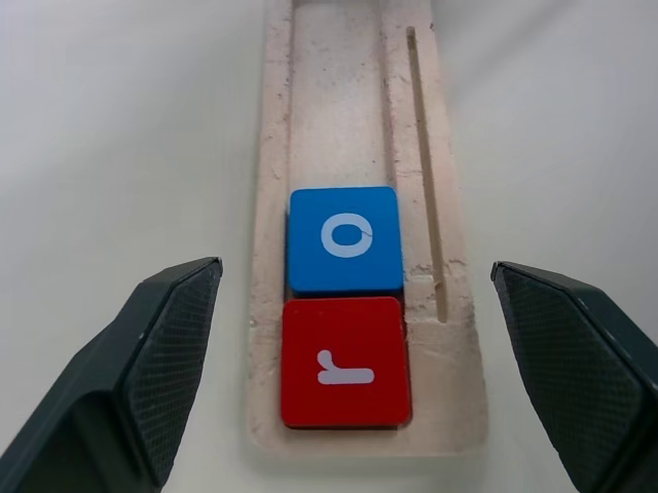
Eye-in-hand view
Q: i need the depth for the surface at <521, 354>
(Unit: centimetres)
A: 8.9 centimetres
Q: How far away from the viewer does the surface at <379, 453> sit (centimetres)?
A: 10.3 centimetres
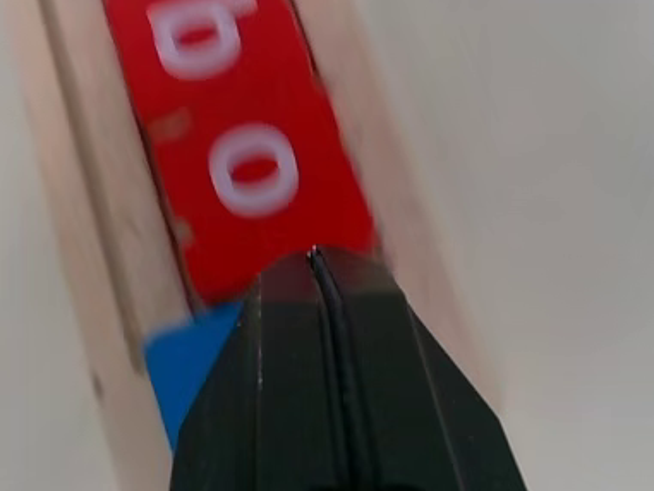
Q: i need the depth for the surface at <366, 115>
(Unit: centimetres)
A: 11.6 centimetres
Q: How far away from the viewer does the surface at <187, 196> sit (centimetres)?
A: 10.9 centimetres
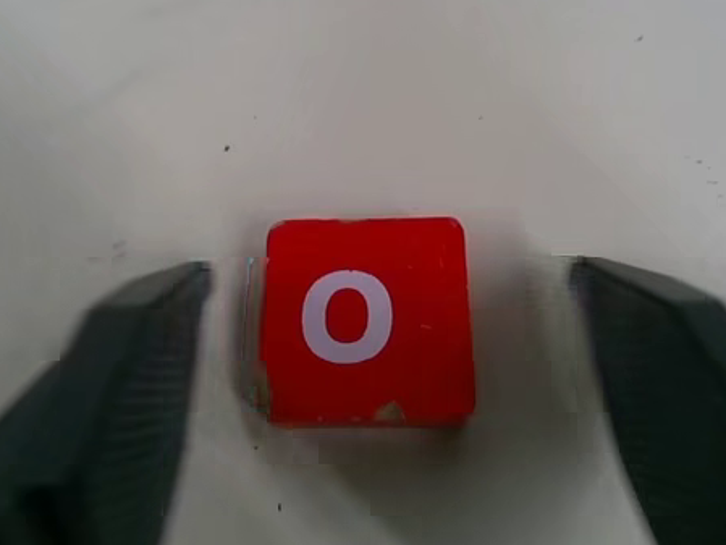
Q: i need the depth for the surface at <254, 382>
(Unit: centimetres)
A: 10.7 centimetres
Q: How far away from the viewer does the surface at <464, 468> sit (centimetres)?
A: 10.0 centimetres
